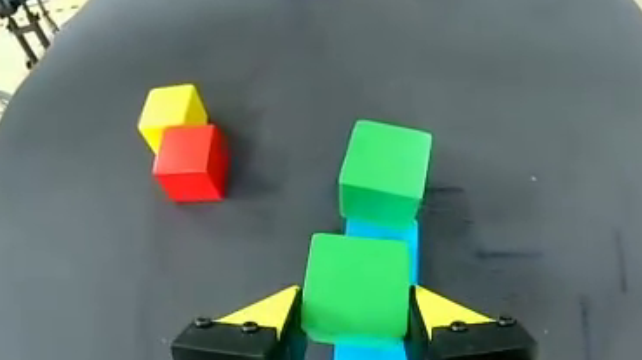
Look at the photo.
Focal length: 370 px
Q1. Estimate the green cube at column 381, row 183's real width, not how big it looks in the image. [centimeters]
A1. approximately 2.9cm

